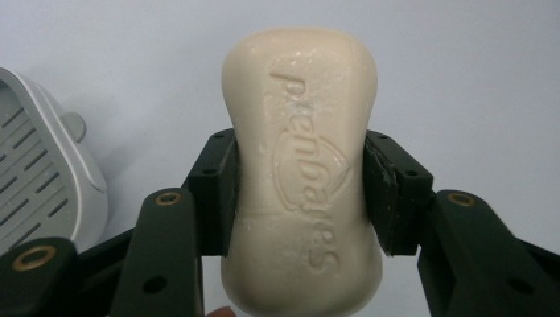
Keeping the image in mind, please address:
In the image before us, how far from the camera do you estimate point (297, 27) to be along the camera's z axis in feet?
0.77

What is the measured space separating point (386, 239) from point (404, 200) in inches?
0.50

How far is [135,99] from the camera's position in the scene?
0.21 m

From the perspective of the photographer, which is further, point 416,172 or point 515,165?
point 515,165

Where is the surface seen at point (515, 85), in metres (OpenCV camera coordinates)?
(0.191, -0.059, 0.228)

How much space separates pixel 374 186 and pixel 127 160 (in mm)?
178

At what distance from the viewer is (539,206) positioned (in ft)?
0.67

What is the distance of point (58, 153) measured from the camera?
0.15m

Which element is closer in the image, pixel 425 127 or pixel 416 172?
pixel 416 172

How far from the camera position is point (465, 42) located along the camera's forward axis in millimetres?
236

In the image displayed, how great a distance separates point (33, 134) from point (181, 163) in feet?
0.28

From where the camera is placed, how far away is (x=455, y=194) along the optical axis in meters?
0.07

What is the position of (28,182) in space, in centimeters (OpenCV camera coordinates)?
(-14.4, 1.4, 16.4)

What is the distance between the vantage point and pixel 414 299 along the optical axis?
18.3 centimetres

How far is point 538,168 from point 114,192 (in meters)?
0.31

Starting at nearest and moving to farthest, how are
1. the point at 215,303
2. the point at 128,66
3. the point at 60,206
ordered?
1. the point at 60,206
2. the point at 215,303
3. the point at 128,66

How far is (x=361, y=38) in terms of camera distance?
23.4cm
